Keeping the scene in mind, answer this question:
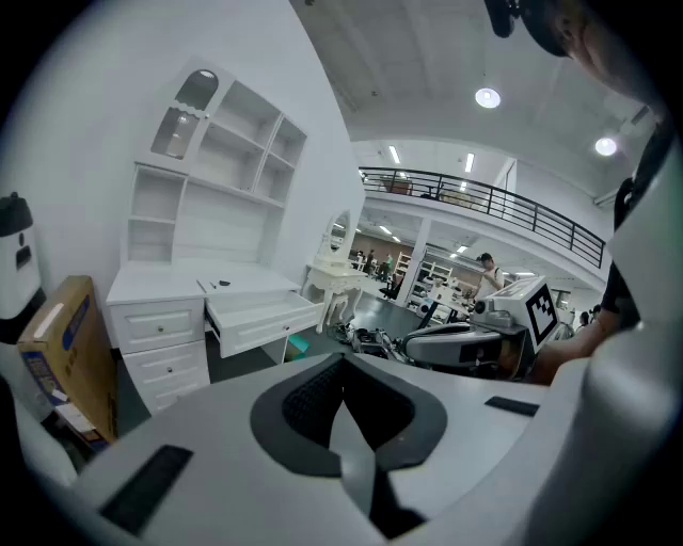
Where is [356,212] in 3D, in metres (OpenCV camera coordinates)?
(0.282, -1.027, 2.561)

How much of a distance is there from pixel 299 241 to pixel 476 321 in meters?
1.728

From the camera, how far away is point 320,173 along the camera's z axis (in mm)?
1592

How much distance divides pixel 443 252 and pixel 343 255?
13.187 feet

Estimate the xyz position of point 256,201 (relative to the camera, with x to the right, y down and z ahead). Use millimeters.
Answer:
(-634, -564, 1091)

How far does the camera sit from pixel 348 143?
1.767 metres

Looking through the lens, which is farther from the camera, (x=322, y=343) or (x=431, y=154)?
(x=431, y=154)

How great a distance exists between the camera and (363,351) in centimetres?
164.5

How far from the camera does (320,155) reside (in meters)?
1.477

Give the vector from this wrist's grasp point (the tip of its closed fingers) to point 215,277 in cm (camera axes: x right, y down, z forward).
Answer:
(-69.0, -3.7, 64.6)

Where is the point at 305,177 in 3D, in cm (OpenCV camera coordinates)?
(-33.8, -96.5, 144.2)

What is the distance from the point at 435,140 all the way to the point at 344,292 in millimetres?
4973

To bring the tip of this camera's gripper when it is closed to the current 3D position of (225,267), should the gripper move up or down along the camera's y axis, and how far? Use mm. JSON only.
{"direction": "up", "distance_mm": 105}

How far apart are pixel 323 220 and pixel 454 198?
392.3 centimetres

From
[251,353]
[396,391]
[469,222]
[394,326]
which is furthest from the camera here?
[469,222]

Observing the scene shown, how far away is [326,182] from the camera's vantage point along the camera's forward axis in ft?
5.655

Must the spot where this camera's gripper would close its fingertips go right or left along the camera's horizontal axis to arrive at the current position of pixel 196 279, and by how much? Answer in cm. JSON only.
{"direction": "left", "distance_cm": 72.1}

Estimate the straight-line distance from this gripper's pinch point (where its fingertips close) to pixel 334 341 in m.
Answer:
1.946

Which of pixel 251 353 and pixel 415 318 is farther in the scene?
pixel 415 318

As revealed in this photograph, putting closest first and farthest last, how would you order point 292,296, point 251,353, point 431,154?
point 292,296
point 251,353
point 431,154

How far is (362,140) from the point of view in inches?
174.93

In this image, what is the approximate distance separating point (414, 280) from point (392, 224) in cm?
232.0

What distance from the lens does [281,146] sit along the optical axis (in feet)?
3.708

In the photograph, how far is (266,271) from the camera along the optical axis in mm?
1189

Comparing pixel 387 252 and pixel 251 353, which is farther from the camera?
pixel 387 252

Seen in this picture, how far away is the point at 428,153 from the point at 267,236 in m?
5.798

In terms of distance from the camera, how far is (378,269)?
5.448 metres
